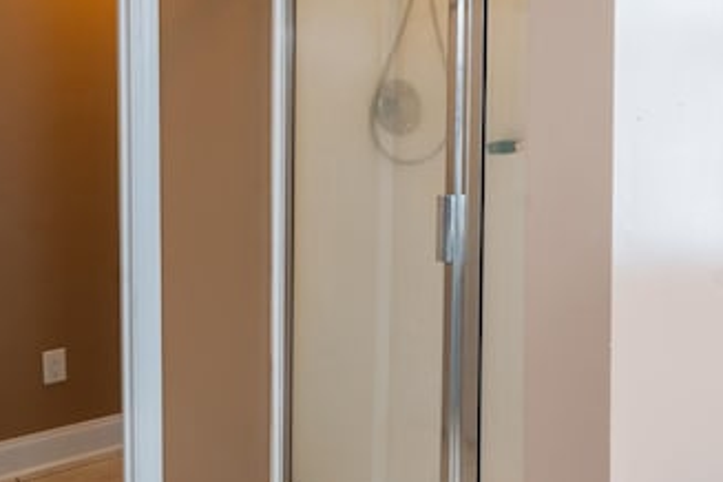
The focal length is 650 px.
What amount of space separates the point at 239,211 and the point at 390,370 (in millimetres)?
624

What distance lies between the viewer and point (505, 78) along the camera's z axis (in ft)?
3.98

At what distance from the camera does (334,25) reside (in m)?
1.68

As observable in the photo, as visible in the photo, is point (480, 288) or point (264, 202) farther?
point (264, 202)

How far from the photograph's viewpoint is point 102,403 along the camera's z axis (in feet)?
8.97

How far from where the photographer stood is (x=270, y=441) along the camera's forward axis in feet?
6.54

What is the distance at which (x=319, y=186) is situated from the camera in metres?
1.79

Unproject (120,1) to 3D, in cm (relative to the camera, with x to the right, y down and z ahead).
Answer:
(-61, -61, 164)

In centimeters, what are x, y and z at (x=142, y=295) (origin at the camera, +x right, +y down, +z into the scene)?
(-55, 13, 172)

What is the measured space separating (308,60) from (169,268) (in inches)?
26.4

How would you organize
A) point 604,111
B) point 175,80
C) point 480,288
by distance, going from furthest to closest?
point 175,80 > point 480,288 > point 604,111

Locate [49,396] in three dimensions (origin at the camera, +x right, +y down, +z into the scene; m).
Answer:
(-1.17, 0.57, 2.62)

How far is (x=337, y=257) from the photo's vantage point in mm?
1746

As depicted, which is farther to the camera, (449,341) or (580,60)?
(449,341)

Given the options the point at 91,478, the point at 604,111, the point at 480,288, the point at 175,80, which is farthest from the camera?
the point at 91,478

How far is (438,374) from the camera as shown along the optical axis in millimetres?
1429

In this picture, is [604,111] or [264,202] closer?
[604,111]

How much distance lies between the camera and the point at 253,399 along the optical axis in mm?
1951

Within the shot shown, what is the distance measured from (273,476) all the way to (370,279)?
733 millimetres

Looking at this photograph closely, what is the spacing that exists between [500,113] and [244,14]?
0.91 meters

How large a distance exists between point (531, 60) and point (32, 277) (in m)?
2.38

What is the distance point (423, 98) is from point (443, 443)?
29.6 inches

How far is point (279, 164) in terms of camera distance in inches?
74.3
